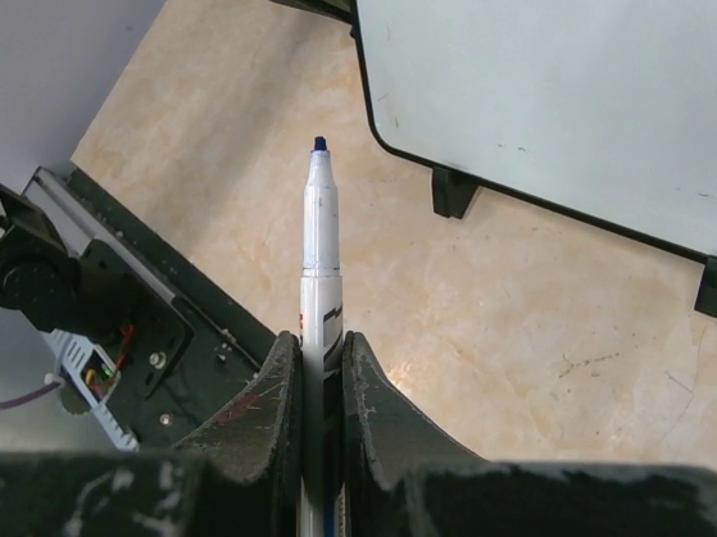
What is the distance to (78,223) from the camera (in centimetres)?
60.2

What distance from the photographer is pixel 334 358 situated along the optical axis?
0.385 ft

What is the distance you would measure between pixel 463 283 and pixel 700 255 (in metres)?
0.130

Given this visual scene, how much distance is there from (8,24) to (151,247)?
331 mm

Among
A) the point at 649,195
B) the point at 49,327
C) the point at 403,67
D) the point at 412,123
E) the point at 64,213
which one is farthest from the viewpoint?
the point at 64,213

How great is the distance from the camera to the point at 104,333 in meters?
0.472

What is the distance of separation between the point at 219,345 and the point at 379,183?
0.580 feet

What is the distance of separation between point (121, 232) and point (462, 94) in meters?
0.407

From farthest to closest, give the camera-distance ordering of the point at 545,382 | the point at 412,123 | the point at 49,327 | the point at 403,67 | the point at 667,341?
1. the point at 49,327
2. the point at 412,123
3. the point at 403,67
4. the point at 545,382
5. the point at 667,341

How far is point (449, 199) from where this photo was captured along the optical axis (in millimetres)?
344

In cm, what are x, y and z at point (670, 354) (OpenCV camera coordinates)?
(15.5, 4.3, 27.8)

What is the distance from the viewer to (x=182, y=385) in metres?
0.437

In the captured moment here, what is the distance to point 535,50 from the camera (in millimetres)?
262

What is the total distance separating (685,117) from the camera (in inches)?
9.04

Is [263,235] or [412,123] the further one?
[263,235]

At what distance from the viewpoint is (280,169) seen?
18.36 inches

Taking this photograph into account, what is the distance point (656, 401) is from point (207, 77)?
19.46 inches

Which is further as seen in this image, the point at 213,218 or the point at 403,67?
the point at 213,218

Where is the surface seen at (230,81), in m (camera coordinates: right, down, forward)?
(-0.127, -0.185, 0.543)

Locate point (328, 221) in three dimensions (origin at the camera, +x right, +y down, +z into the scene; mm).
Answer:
(-7, -11, 127)

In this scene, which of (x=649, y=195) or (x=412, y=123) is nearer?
(x=649, y=195)

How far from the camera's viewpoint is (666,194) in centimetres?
25.4

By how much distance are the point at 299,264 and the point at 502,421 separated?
189 mm
